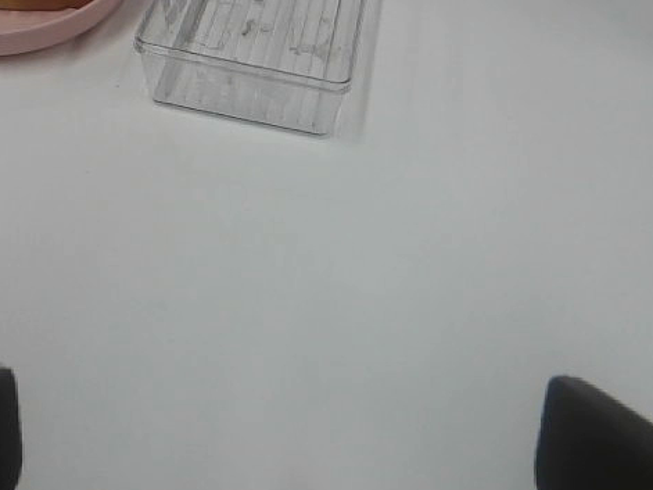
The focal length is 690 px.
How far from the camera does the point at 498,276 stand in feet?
1.329

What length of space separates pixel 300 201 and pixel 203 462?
0.533 ft

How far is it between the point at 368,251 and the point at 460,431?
0.110m

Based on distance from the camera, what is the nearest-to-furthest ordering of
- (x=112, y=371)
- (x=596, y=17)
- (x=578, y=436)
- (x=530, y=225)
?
(x=578, y=436) → (x=112, y=371) → (x=530, y=225) → (x=596, y=17)

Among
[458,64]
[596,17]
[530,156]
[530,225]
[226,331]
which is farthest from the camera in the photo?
[596,17]

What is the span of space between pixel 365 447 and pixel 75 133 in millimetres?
251

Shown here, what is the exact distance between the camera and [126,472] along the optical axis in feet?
1.024

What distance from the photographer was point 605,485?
4.09 inches

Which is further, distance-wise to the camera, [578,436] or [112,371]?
[112,371]

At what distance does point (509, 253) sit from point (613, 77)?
0.634 feet

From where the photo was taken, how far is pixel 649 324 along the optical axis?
0.403m

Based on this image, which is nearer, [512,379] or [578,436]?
[578,436]

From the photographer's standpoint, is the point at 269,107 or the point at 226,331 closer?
the point at 226,331

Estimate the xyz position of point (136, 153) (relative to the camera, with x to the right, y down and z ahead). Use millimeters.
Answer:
(-115, -56, 415)

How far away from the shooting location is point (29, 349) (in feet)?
1.103

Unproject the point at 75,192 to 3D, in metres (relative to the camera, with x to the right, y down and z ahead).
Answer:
(-0.144, -0.030, 0.392)

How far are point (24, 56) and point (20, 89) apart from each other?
3.0cm

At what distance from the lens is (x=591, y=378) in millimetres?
378

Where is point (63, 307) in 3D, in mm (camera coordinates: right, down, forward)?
(-136, 32, 351)

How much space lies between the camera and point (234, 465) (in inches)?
12.67

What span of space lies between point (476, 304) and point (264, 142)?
163mm

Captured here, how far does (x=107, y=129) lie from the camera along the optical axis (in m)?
0.421

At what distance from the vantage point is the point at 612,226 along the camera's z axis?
17.31 inches
